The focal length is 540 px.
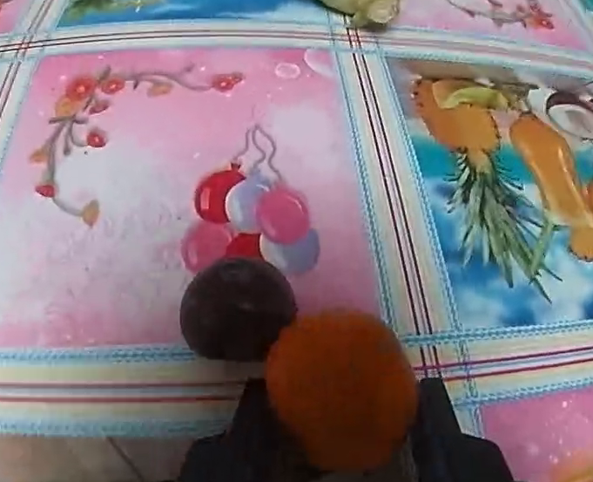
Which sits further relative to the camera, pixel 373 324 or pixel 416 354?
pixel 416 354

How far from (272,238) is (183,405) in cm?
5.5

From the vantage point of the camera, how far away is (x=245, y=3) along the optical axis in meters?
0.222

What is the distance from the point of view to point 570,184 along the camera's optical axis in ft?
0.594

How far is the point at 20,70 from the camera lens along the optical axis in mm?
188

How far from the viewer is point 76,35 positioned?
20.2 cm

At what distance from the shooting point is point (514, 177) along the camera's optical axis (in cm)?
17.9

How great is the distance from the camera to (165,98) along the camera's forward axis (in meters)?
0.184

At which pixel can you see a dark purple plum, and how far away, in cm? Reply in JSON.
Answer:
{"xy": [238, 306], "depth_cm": 12.0}

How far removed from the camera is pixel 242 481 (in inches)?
3.21

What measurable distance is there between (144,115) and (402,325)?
0.112 metres

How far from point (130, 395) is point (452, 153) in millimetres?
132

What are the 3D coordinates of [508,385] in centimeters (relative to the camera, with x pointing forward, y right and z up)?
(13.5, 5.8, -4.0)

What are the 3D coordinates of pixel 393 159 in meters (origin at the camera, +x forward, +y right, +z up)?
(0.177, 0.032, 0.027)

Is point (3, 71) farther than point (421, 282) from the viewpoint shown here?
Yes

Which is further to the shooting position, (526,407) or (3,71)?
(3,71)

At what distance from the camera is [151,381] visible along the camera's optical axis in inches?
5.07

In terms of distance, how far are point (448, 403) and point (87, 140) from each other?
5.51 inches

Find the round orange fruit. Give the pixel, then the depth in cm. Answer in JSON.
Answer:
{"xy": [341, 391], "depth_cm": 10.0}
